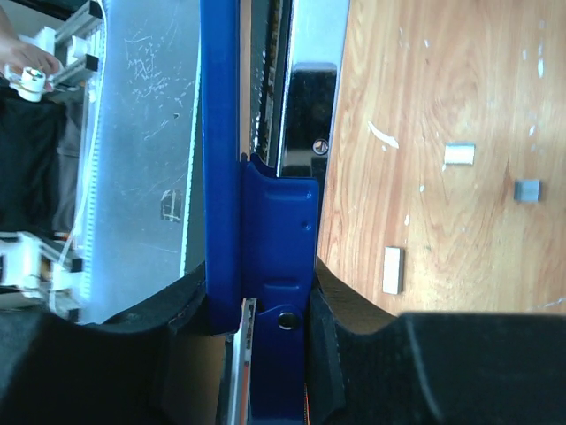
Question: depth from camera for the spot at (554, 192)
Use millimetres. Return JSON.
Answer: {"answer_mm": 202}

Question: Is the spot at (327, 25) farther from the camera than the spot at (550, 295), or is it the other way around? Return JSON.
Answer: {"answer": "spot at (550, 295)"}

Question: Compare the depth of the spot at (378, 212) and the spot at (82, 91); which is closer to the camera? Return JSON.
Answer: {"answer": "spot at (378, 212)"}

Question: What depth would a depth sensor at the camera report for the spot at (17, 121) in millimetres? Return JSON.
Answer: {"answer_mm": 917}

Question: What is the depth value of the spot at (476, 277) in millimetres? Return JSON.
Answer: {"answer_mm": 228}

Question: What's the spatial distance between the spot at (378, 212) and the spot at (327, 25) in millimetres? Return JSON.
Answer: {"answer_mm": 209}

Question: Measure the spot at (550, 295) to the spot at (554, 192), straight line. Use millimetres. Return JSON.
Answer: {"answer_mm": 61}

